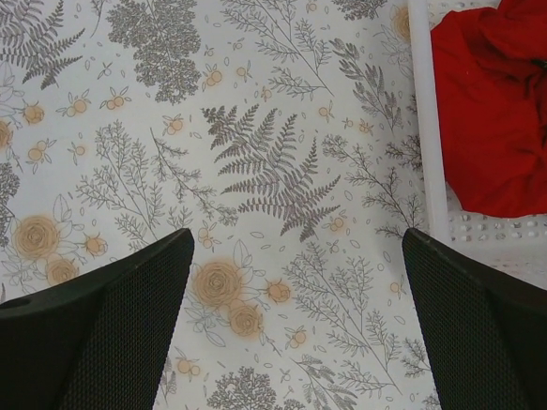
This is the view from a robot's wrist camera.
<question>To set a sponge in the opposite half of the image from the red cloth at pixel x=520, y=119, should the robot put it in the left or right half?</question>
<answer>left</answer>
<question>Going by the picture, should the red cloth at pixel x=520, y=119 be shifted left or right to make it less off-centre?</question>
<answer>left</answer>
